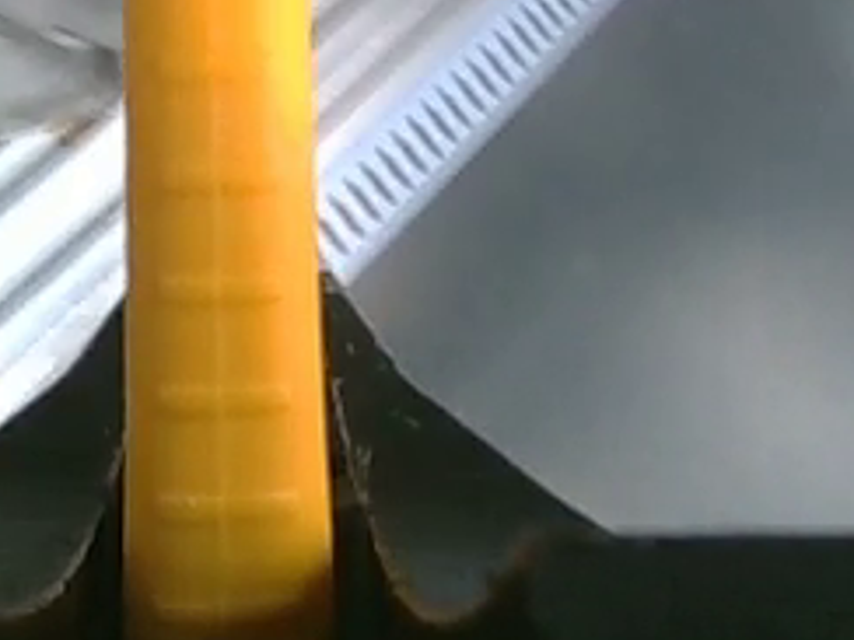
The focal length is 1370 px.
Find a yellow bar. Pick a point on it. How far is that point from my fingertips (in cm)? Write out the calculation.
Where the fingertips would meet: pixel (250, 295), depth: about 14.9 cm
Yellow bar: pixel (229, 505), depth: about 7.9 cm
Ahead = object depth - fingertip depth = 7.9 - 14.9 = -7.0 cm
Right of the fingertips: about 0.0 cm
Down from the fingertips: about 0.3 cm
Distance = sqrt(ahead^2 + right^2 + down^2) = sqrt((-7.0)^2 + 0.0^2 + 0.3^2) = 7.0 cm
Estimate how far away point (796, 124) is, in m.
0.707
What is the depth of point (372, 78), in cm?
57.2
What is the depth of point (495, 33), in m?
0.612
